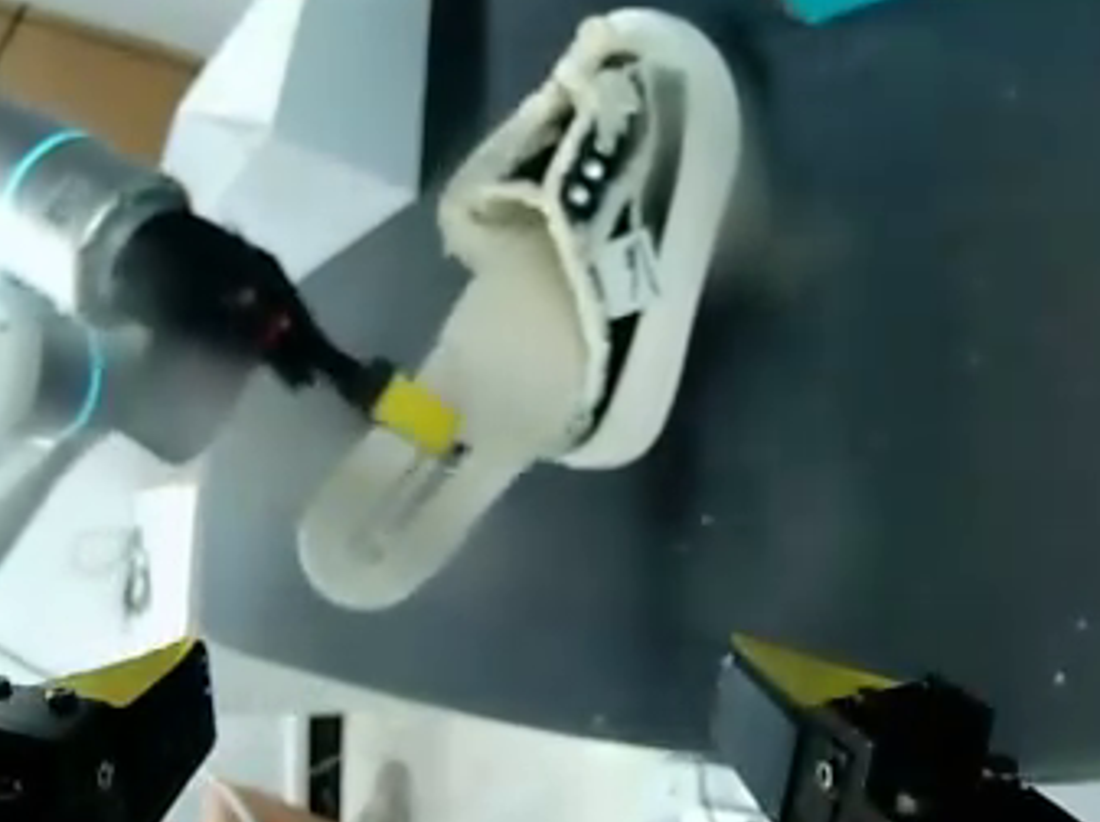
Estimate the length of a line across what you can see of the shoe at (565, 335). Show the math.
Actual span ≈ 11.8 cm
Endpoints: (462, 291), (681, 385)
Span in pixels = √((681 - 462)² + (385 - 291)²) = 238 px
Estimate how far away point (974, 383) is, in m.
0.22
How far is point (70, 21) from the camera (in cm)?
135.9
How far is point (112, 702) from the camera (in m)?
0.08
